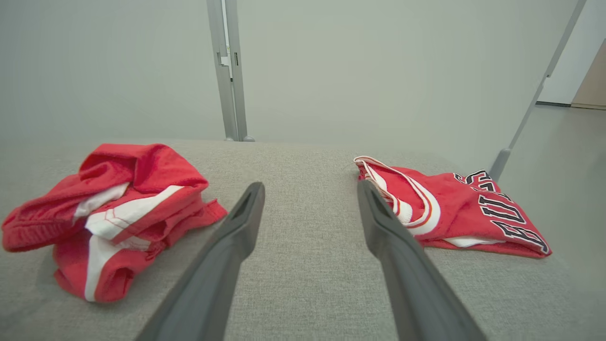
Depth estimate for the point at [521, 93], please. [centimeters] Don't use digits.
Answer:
seventy-three centimetres
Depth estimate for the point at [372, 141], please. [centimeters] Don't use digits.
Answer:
eighty-two centimetres
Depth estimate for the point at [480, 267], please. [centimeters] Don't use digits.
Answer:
twenty-four centimetres
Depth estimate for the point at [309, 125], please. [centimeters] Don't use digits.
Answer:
eighty centimetres
